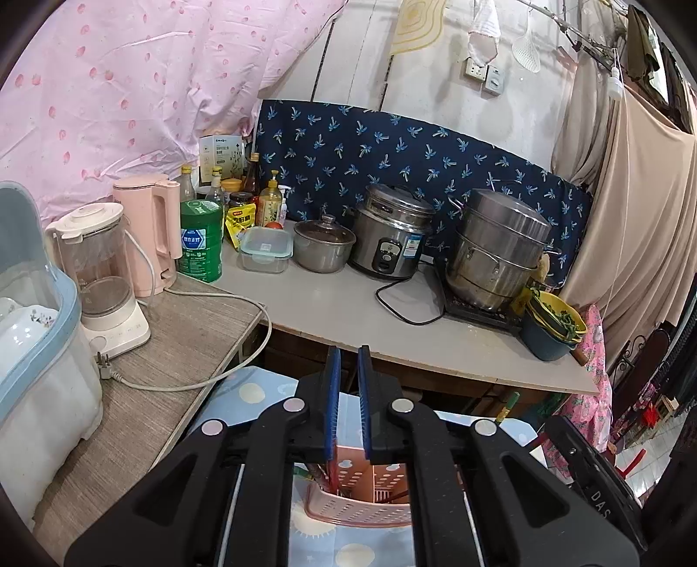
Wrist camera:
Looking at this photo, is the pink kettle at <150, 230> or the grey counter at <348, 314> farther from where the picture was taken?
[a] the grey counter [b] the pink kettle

a

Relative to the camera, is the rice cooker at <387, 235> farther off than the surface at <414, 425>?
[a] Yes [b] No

a

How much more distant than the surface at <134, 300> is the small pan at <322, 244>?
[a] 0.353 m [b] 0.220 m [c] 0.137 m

a

